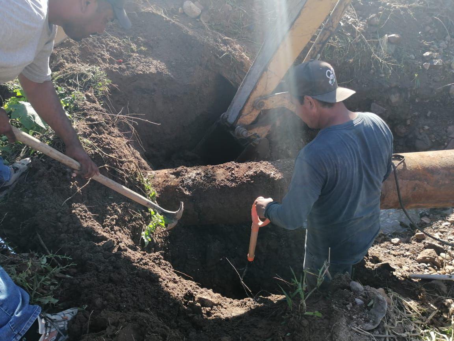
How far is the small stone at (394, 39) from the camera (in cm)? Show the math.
Endpoints: (387, 39), (400, 38)
True size ≈ 22.4 cm
Size in the image = √((400 - 387)² + (39 - 38)²) = 13 px
Focal length ≈ 310 px
Depth = focal length · true size / size in the image = 310 · 22.4 / 13 = 534.2 cm
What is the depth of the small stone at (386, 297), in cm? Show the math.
Endpoints: (378, 288), (391, 304)
True size ≈ 14.5 cm
Size in the image = √((391 - 378)² + (304 - 288)²) = 21 px
Depth = focal length · true size / size in the image = 310 · 14.5 / 21 = 214.0 cm
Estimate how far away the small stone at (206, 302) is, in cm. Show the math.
Endpoints: (195, 298), (216, 305)
True size ≈ 17.3 cm
Size in the image = √((216 - 195)² + (305 - 298)²) = 22 px
Depth = focal length · true size / size in the image = 310 · 17.3 / 22 = 243.8 cm
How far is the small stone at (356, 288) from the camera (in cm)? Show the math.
Endpoints: (349, 288), (363, 288)
True size ≈ 9.5 cm
Size in the image = 363 - 349 = 14 px
Depth = focal length · true size / size in the image = 310 · 9.5 / 14 = 210.4 cm
